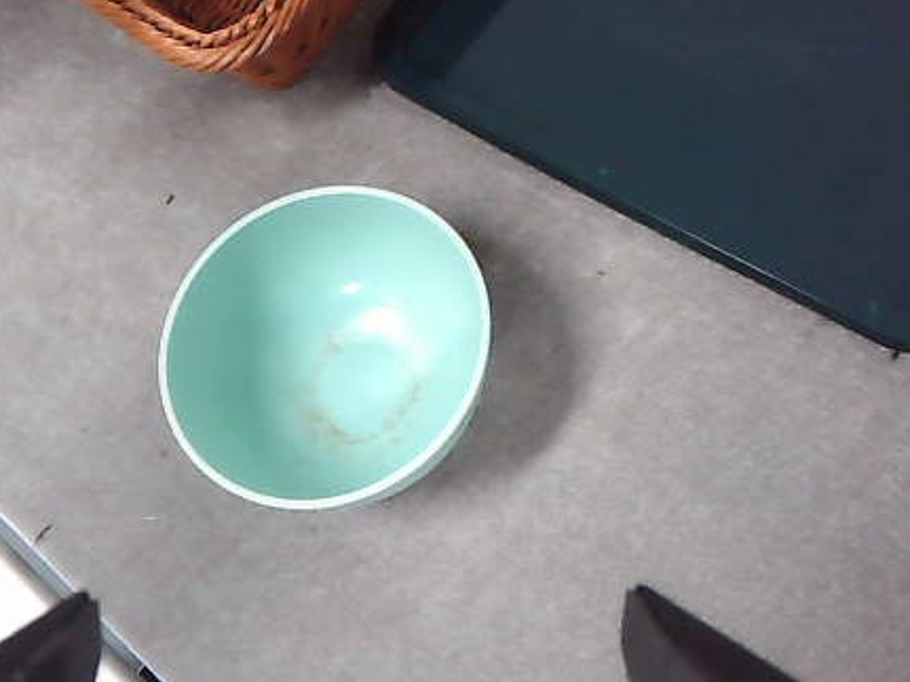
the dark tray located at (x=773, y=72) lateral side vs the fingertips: right
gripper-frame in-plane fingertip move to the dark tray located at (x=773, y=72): right 0.159 metres; up 0.053 metres
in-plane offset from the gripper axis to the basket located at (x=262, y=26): left 0.039 metres; up 0.071 metres
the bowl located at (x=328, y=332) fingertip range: 0.269 metres
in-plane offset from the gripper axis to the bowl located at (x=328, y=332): left 0.014 metres; down 0.045 metres
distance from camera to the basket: 0.376 metres
